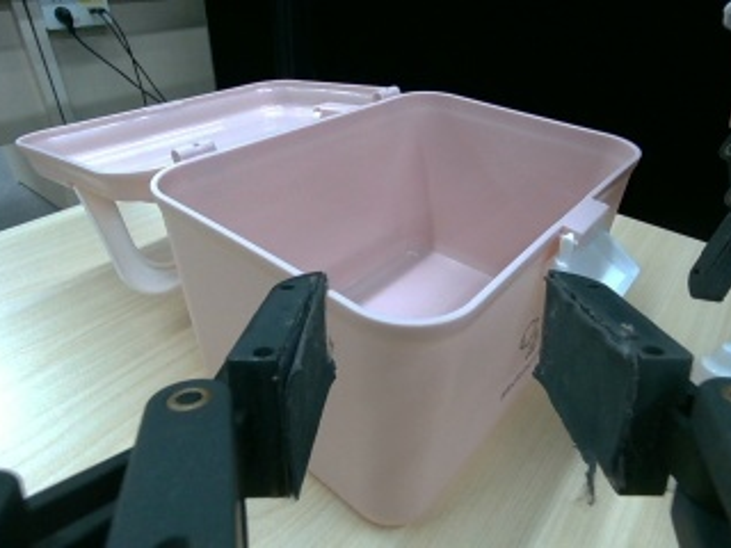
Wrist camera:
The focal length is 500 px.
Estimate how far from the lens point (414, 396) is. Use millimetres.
163 mm, roughly.

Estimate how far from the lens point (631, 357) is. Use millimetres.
68 mm, roughly.

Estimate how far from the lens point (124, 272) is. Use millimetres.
305 mm, roughly.

